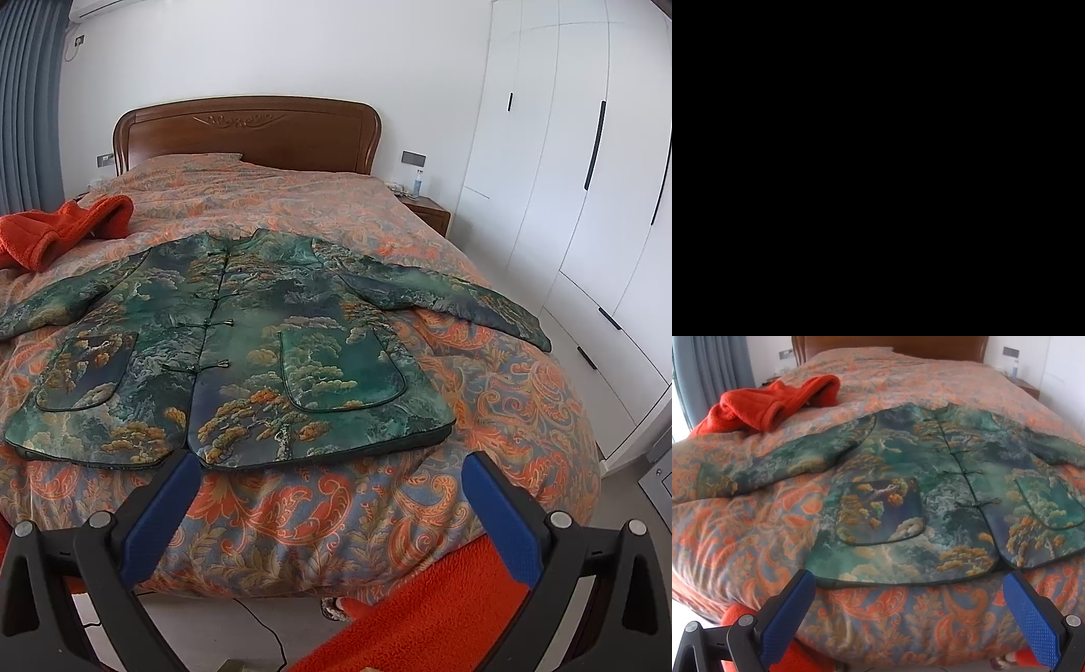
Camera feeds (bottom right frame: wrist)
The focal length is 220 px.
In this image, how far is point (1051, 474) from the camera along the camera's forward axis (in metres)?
0.405

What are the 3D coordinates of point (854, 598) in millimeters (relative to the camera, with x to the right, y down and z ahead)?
(-37, 129, 291)

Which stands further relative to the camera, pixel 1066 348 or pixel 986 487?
pixel 1066 348

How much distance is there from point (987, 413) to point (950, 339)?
5.702 feet

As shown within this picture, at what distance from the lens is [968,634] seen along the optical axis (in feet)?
0.831

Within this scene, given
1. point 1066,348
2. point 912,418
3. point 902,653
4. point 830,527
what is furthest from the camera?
point 1066,348

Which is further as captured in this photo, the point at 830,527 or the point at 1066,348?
the point at 1066,348

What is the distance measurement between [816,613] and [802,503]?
0.215 meters

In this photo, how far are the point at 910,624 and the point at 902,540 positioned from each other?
118mm

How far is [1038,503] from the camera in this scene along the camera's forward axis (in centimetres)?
33.4

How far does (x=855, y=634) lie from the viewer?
0.268m

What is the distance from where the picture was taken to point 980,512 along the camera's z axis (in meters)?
0.338

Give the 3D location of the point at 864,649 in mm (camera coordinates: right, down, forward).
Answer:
(-25, 198, 264)

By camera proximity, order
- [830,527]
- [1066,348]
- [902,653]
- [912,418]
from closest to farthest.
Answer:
[902,653] → [830,527] → [912,418] → [1066,348]

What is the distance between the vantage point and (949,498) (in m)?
0.361

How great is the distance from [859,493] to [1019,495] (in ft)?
0.967

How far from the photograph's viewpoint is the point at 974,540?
0.292 metres

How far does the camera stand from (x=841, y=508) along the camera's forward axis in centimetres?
37.7

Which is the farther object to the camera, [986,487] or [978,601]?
[986,487]

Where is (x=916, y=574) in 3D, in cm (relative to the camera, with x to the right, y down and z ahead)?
(4.7, 8.9, 27.3)

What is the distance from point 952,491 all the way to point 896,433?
0.256 meters

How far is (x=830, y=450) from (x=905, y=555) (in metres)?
0.313

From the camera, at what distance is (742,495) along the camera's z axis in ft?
1.428
